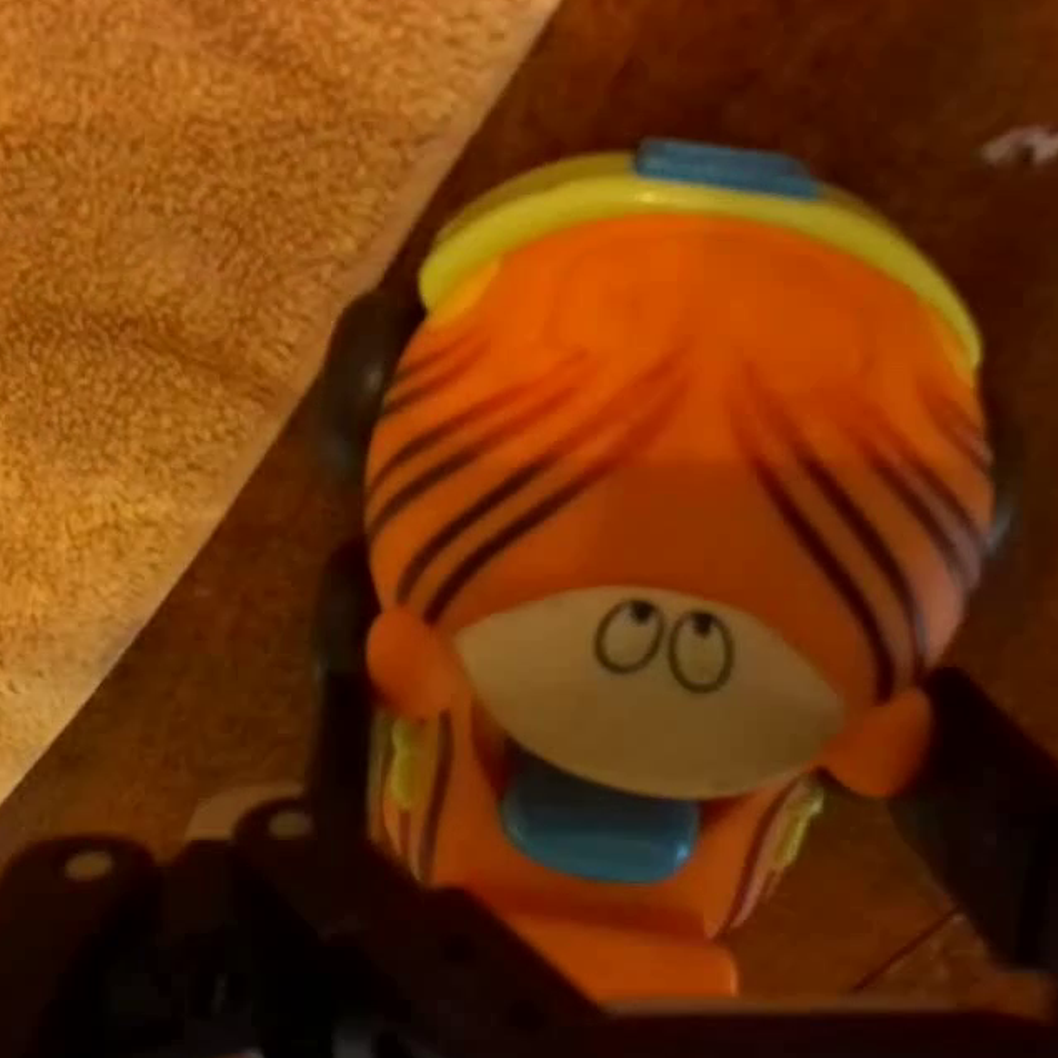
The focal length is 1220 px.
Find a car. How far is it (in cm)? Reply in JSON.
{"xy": [679, 443], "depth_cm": 14.2}
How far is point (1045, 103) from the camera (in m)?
0.160
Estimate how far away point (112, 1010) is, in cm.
10.6
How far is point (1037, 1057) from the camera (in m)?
0.087
